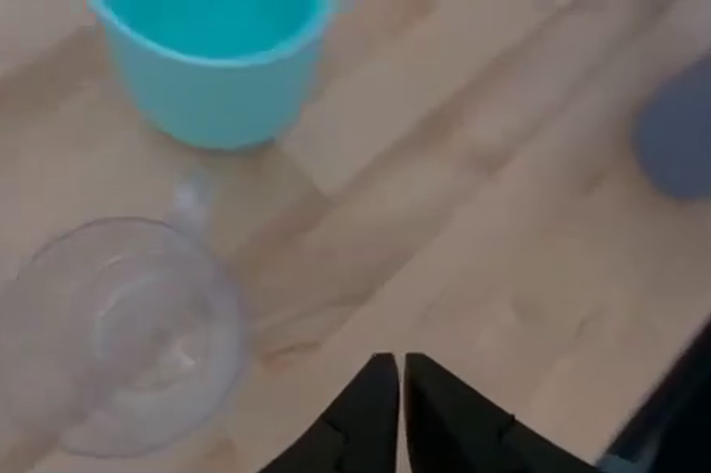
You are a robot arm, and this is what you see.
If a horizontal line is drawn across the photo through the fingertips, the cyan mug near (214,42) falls above it.
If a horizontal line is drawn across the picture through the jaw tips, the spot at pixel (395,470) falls below it.
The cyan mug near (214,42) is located 8.6 inches from the end effector's fingertips.
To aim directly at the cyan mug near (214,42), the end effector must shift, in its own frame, up.
